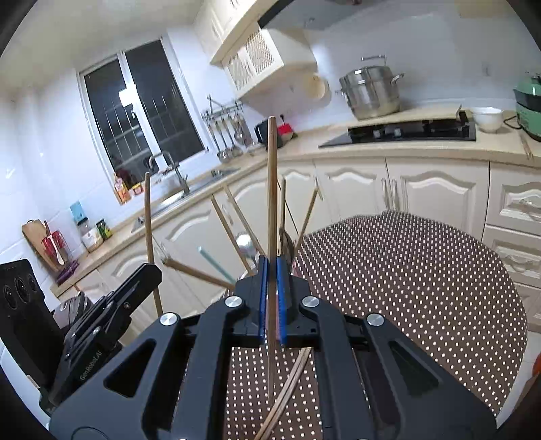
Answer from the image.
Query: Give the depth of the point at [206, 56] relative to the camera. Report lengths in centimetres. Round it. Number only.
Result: 148
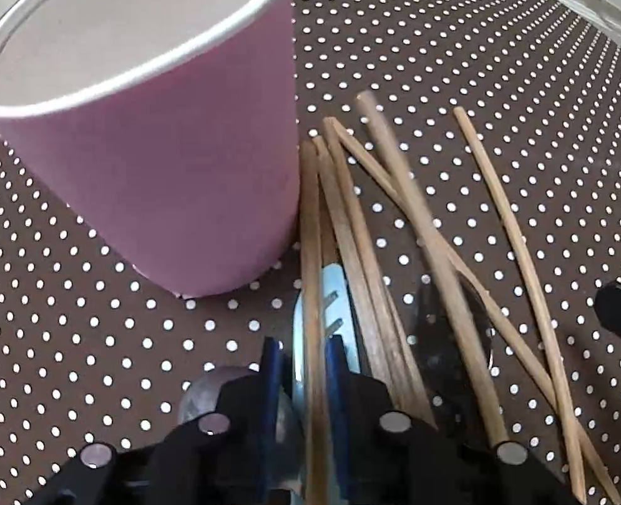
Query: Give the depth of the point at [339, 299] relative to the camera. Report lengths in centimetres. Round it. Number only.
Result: 13
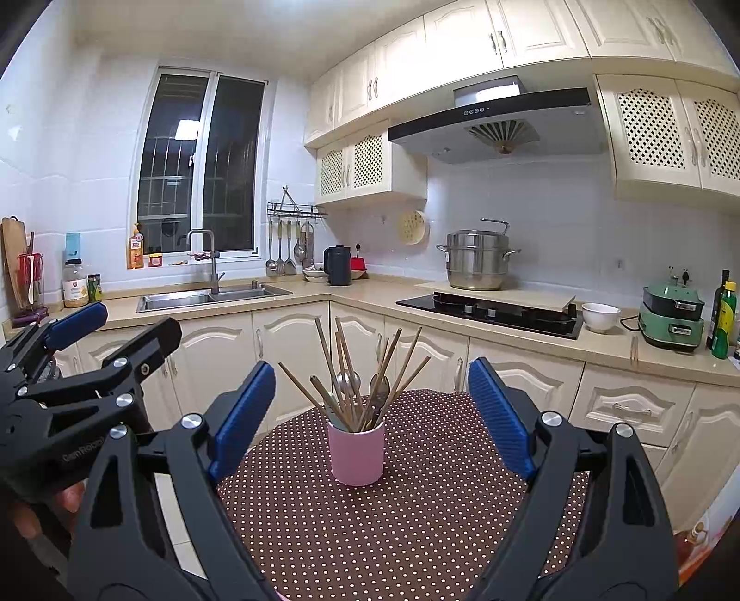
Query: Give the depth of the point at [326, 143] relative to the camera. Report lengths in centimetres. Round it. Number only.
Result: 181
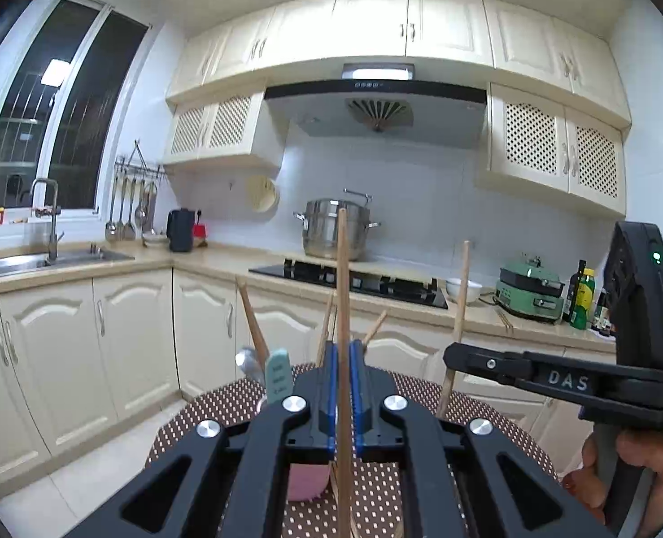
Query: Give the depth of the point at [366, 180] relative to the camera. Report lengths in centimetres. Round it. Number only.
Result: 139
